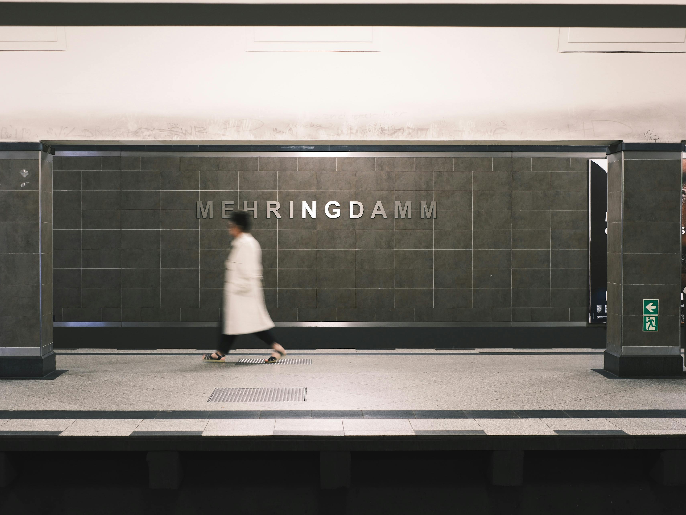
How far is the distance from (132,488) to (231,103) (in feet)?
12.8

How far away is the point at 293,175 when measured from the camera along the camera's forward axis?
8827 millimetres

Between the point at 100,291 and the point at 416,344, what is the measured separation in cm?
479

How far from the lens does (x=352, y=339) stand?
8944 millimetres

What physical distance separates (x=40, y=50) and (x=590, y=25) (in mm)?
5439

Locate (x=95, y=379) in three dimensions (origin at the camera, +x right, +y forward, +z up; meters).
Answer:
(-2.63, 6.27, -1.29)

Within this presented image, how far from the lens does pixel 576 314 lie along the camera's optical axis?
9041 mm

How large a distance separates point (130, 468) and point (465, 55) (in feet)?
16.7

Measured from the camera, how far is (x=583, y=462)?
477 cm

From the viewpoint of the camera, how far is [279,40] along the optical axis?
6219mm

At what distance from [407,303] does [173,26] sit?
505 cm

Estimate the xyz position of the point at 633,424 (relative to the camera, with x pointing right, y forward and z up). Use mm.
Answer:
(2227, 4635, -1281)

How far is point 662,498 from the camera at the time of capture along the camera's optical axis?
15.3ft

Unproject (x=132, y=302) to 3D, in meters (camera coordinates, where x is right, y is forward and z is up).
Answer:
(-3.15, 8.82, -0.67)

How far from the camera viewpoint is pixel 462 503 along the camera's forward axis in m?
4.64

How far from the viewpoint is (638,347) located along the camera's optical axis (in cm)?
652

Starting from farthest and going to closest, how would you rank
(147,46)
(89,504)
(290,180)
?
(290,180)
(147,46)
(89,504)

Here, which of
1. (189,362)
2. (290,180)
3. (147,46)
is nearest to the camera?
(147,46)

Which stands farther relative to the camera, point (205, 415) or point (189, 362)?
point (189, 362)

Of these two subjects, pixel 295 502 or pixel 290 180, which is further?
pixel 290 180

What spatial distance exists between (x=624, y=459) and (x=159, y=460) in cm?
362

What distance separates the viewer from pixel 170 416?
15.7 feet

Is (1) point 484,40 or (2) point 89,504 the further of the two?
(1) point 484,40
